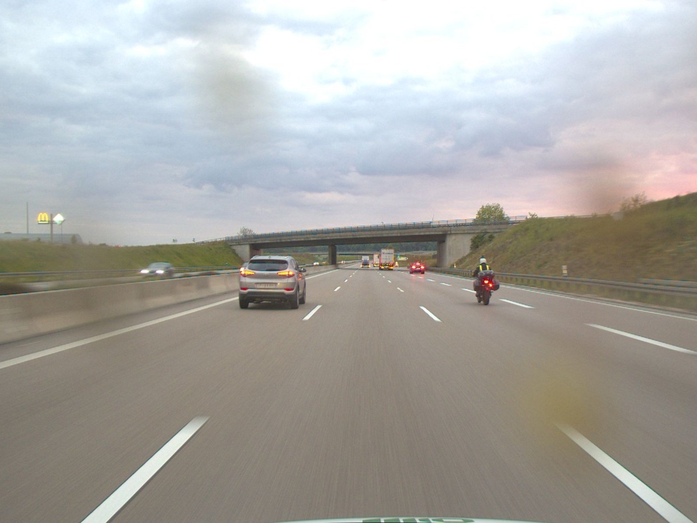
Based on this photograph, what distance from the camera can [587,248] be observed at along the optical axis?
54520mm

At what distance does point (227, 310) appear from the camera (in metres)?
23.1

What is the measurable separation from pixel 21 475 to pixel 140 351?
728 centimetres

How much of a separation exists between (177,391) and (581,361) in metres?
6.43

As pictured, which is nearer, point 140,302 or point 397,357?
point 397,357

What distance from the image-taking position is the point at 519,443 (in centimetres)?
615

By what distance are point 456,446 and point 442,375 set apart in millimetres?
3767

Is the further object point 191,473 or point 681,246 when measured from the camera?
point 681,246

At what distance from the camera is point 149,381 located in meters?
9.55

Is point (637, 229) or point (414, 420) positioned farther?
point (637, 229)

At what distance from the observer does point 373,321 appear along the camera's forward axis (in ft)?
62.4

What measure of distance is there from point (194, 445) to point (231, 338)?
28.3ft

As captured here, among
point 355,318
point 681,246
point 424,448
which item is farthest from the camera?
point 681,246

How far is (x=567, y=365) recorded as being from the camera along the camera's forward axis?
35.8ft

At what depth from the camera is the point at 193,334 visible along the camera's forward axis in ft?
50.8

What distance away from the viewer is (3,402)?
8.03 meters

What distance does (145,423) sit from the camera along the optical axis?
7.03m

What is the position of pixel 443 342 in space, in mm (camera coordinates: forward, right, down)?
(14019, 1902, 1539)

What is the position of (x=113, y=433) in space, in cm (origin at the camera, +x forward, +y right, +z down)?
(665, -218, 152)

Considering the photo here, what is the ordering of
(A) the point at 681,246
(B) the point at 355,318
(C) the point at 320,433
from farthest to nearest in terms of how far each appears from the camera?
(A) the point at 681,246 > (B) the point at 355,318 > (C) the point at 320,433

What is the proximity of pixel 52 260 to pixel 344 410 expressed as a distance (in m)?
70.4

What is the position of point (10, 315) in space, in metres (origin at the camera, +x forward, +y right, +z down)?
(13.06, -6.13, 0.94)

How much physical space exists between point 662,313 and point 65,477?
21.8 metres
